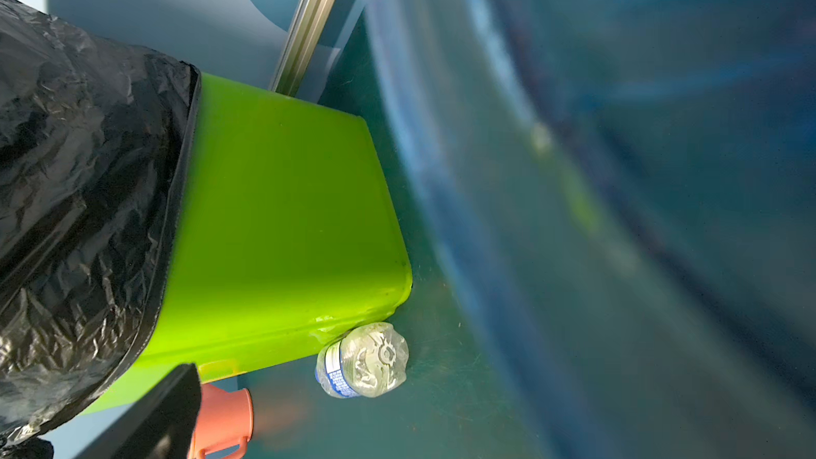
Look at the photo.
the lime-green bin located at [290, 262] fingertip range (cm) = 18.9
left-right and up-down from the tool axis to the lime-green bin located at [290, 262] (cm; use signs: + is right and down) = (-5.2, 9.0)
